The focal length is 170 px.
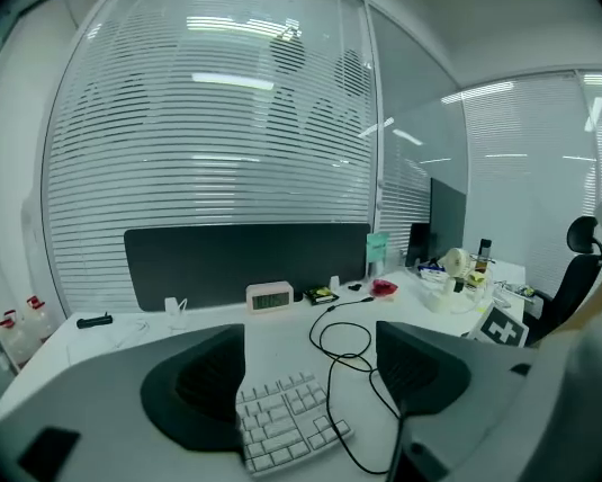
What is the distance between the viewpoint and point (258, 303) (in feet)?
1.557

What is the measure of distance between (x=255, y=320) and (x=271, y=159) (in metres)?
0.499

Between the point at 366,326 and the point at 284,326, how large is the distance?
0.230m

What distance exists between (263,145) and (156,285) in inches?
20.81

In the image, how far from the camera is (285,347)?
1.193ft

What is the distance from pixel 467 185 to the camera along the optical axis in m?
1.160

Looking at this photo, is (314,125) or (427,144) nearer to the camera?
(314,125)

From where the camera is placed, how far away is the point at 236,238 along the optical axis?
1.542 feet

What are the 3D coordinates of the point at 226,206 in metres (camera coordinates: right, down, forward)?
(-0.228, -0.105, 0.498)

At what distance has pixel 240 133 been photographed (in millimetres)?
469

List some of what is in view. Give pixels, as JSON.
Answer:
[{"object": "white keyboard", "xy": [285, 424]}]

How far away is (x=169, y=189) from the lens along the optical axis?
16.64 inches

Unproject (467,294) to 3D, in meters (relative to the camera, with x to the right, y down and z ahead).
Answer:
(0.664, 0.215, 0.485)

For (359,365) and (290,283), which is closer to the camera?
(359,365)

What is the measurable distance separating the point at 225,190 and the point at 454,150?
1.662 m

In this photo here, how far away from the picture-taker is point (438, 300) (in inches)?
17.18

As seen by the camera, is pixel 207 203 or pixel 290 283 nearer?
pixel 207 203

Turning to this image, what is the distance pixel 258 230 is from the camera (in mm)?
489
